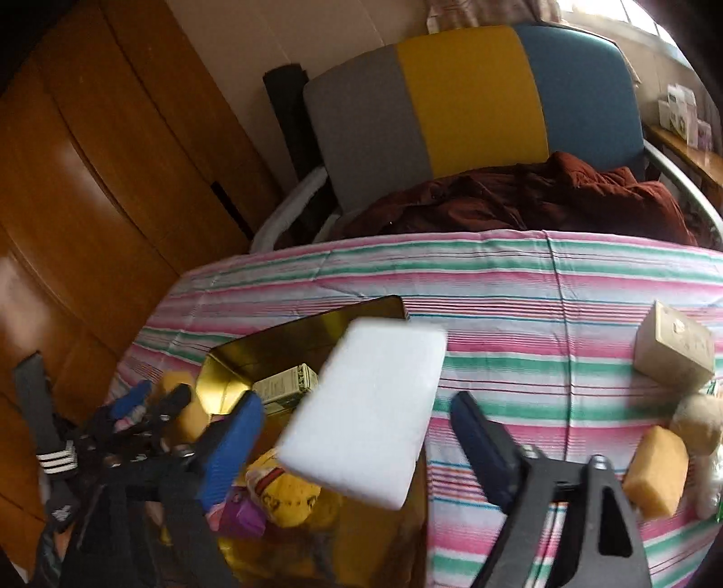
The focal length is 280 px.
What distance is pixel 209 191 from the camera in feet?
3.238

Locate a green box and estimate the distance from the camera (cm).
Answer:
(289, 385), 27.7 cm

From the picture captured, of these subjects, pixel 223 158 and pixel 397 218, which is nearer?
pixel 397 218

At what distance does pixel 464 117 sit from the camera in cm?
59.8

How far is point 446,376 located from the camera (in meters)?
0.248

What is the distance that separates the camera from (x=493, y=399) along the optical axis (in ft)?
0.701

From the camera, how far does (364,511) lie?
195mm

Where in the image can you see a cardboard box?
(673,353)

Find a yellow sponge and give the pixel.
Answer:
(655, 471)

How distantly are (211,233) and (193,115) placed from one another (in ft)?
1.917

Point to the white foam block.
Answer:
(366, 412)

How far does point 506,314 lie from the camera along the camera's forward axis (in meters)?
0.260

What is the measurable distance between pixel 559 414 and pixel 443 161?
0.780 metres

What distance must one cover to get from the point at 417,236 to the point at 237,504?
0.415m

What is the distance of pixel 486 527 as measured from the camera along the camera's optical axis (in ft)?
0.482

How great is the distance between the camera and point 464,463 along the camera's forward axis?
0.189 meters

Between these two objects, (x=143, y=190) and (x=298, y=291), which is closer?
(x=298, y=291)

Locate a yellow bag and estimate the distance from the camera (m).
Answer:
(289, 493), 0.180 m

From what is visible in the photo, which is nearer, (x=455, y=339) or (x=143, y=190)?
(x=455, y=339)

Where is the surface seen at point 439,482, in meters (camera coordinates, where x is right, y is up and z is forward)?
(0.068, -0.134, 0.188)

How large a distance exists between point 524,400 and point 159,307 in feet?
2.991

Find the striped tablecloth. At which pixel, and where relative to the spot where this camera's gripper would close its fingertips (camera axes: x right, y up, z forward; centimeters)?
[520, 281], offset (18.9, 7.7, 14.9)

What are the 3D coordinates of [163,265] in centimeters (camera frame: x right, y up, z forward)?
(-70.7, 18.6, 83.8)
